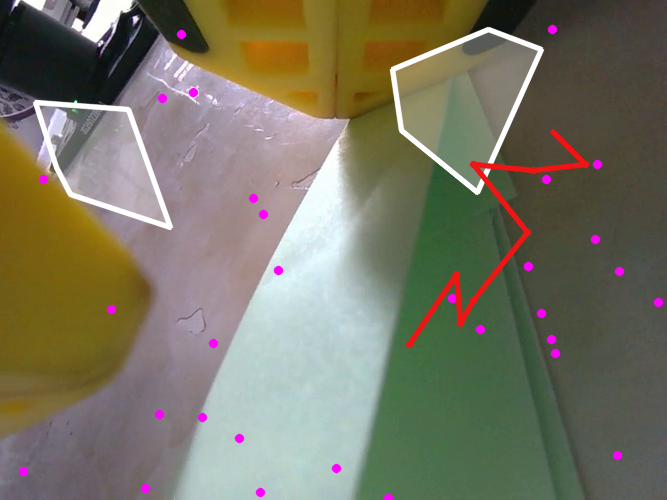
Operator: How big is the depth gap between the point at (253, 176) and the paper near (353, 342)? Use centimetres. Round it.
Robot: 5
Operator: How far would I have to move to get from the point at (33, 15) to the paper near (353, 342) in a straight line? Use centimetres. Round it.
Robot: 37
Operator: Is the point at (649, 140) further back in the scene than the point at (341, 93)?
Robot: no
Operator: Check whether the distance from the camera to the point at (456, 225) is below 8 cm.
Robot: yes
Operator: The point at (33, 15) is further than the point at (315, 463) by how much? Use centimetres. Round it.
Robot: 23
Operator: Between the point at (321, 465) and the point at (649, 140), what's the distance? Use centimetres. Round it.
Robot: 6
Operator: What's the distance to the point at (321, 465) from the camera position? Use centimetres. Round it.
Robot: 6
